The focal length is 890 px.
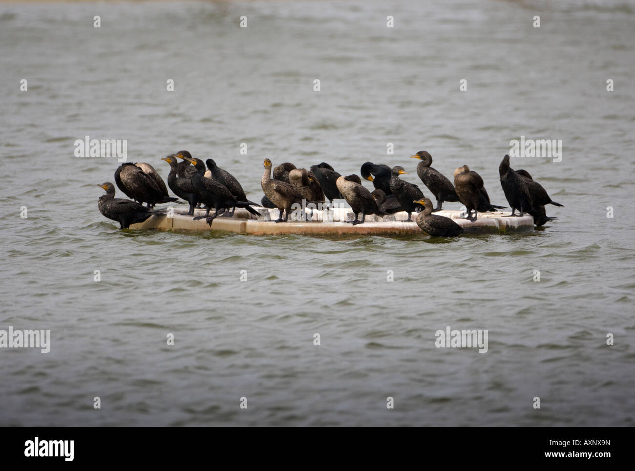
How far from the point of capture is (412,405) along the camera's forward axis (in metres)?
8.52

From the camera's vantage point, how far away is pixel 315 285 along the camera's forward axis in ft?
40.8

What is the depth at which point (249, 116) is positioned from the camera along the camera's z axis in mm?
31625

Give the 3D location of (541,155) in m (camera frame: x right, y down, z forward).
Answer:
(6.35, -2.27, 25.20)

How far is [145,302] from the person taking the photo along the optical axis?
38.3 ft

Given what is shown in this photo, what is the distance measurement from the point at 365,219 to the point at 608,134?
15876 millimetres

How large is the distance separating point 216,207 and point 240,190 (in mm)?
490

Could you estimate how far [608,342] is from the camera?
10.1 m

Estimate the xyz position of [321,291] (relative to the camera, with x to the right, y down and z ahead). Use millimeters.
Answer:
(50, 772, 12156)

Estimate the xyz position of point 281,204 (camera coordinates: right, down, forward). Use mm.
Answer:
(-577, -491, 14289)

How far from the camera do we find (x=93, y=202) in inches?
758

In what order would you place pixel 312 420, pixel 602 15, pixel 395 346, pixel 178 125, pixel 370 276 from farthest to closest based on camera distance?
1. pixel 602 15
2. pixel 178 125
3. pixel 370 276
4. pixel 395 346
5. pixel 312 420

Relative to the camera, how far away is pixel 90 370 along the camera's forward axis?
936 centimetres

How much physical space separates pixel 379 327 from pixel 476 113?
22.5 m

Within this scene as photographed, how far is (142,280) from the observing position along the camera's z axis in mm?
12734

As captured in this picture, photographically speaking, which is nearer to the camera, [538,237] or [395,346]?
[395,346]

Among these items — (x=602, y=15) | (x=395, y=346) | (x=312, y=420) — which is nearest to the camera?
(x=312, y=420)

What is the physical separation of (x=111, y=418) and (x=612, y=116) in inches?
1016

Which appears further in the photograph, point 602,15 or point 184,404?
point 602,15

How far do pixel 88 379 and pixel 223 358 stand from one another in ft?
4.76

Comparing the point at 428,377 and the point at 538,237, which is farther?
the point at 538,237

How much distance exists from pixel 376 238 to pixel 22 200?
906cm

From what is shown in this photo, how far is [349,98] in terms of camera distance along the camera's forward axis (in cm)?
3484
